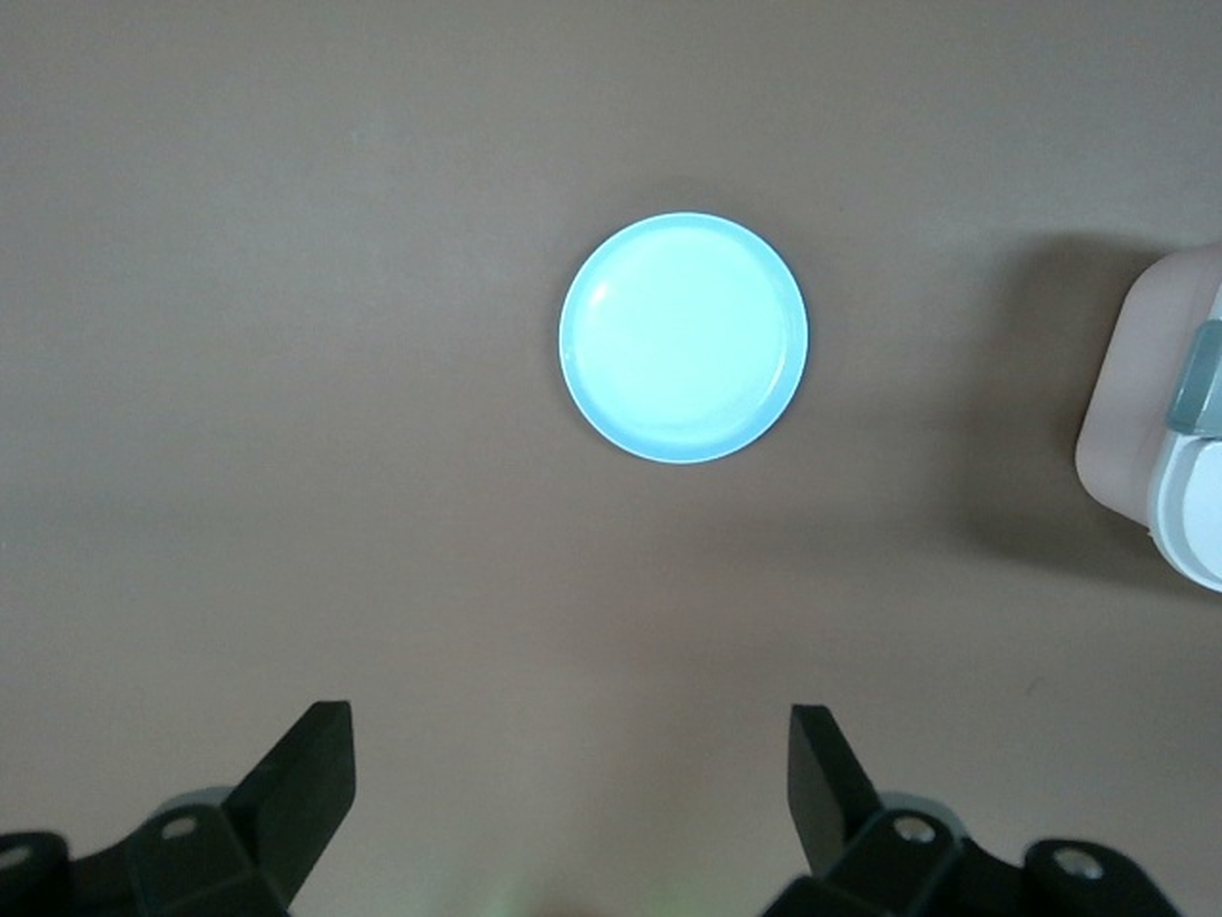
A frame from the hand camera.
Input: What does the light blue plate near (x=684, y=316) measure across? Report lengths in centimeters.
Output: 18.5 centimeters
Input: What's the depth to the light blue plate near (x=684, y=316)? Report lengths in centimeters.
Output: 56.3 centimeters
